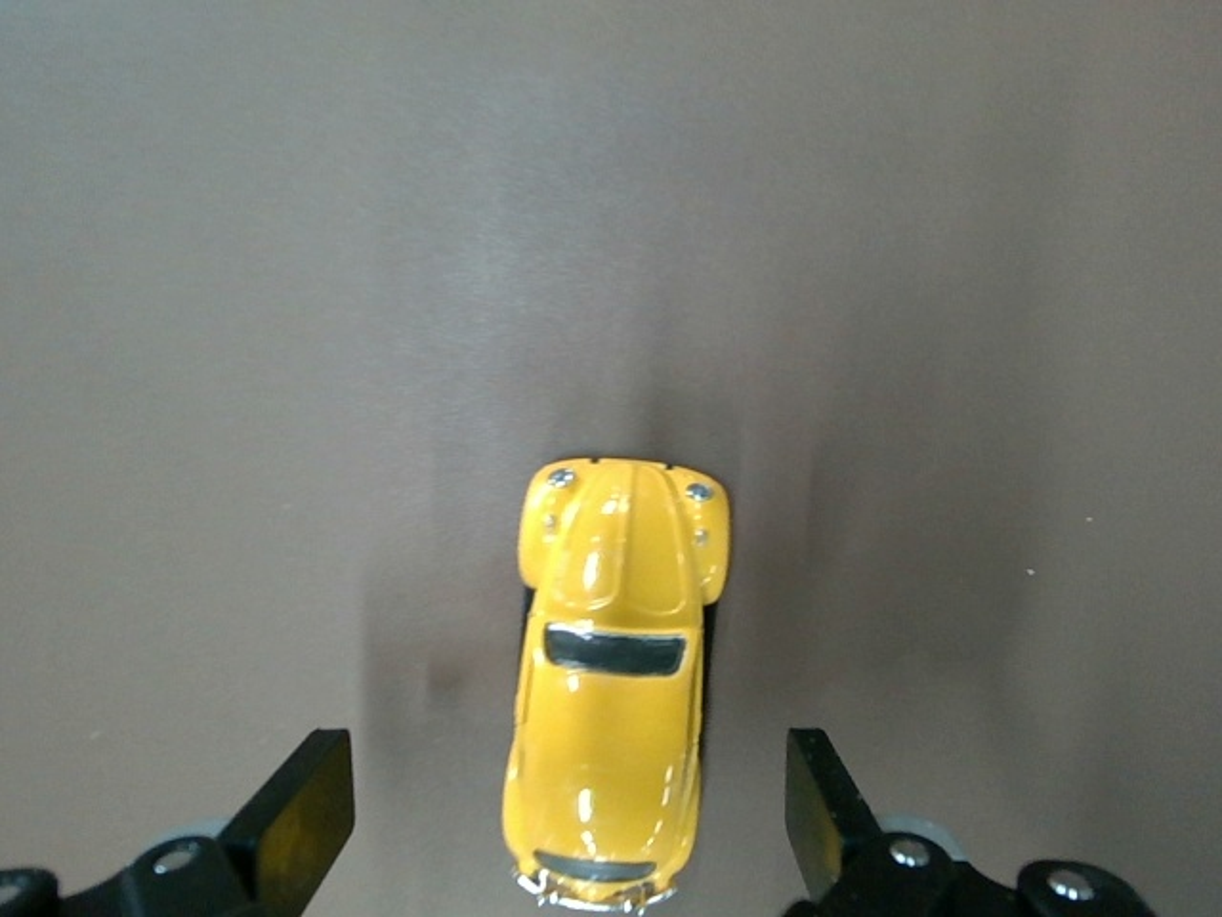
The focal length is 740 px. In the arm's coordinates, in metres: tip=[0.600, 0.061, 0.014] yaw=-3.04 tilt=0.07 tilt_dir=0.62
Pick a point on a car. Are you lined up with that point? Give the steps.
Car: pixel (611, 671)
Where the gripper would land: (570, 746)
Gap right in the picture ≈ 0.010 m
Gap up in the picture ≈ 0.022 m
Picture right, in the arm's axes = (cos(yaw), sin(yaw)) = (cos(-3.04), sin(-3.04)) = (-0.995, -0.101)
Picture up, in the arm's axes = (-sin(yaw), cos(yaw)) = (0.101, -0.995)
Move = gap right × picture right + gap up × picture up = 0.010 × (-0.995, -0.101) + 0.022 × (0.101, -0.995) = (-0.008, -0.023) m
New position = tip + move = (0.600, 0.061) + (-0.008, -0.023) = (0.592, 0.038) m
Distance to move = √((-0.008)² + (-0.023)²) = 0.024 m
Lined up (within 0.02 m)? 0.024 ≥ 0.02, so no
